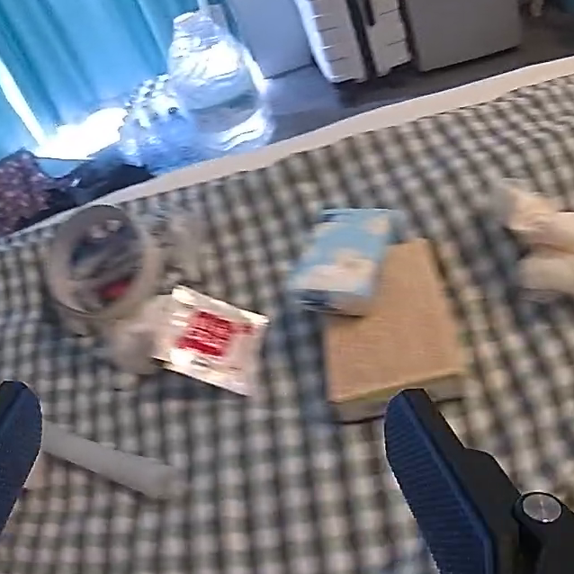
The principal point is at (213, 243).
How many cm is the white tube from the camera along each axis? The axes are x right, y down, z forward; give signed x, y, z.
[-6.3, 14.1, 34.1]
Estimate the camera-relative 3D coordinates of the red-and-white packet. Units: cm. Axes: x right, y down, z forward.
[-0.1, 6.1, 36.6]
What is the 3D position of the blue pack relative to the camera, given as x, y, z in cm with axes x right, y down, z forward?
[8.0, 0.9, 32.8]
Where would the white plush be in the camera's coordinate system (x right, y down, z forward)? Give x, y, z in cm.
[21.2, -0.1, 28.4]
